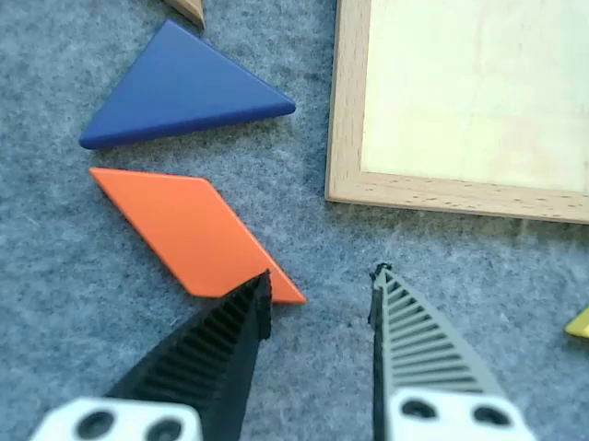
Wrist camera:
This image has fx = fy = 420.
Say the depth of the point at column 578, row 261. -> Roughly 14.1cm.
Say the depth of the point at column 481, row 260. -> Roughly 13.8cm.
Say the depth of the point at column 343, row 231. -> Roughly 13.5cm.
Say the depth of the point at column 214, row 202. -> Roughly 12.4cm.
Say the depth of the point at column 303, row 343. -> Roughly 13.1cm.
Say the depth of the point at column 30, row 335. -> Roughly 12.5cm.
